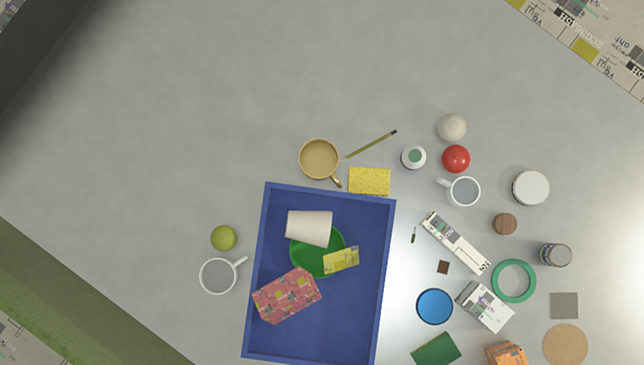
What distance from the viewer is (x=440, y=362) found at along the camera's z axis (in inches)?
107.89

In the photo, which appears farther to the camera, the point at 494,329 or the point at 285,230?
the point at 285,230

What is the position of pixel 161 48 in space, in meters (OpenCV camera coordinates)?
(-0.375, -0.313, 2.808)

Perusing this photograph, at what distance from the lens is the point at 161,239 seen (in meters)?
2.789

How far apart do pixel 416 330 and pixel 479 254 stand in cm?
24.1

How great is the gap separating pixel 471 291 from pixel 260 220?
49.8 cm

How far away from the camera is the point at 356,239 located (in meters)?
2.786

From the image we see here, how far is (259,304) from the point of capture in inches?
106.01

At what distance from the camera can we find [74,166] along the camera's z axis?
2.796m

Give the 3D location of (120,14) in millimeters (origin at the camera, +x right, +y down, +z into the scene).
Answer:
(-471, -393, 2812)

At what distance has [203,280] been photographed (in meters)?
2.739

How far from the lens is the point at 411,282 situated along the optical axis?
9.135 ft

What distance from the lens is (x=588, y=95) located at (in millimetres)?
2803

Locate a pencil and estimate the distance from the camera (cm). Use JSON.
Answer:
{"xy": [370, 144], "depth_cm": 279.1}

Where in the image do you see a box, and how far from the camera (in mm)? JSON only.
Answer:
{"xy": [484, 306], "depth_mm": 2617}

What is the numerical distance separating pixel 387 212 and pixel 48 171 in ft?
2.599

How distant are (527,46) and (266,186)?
2.270 ft
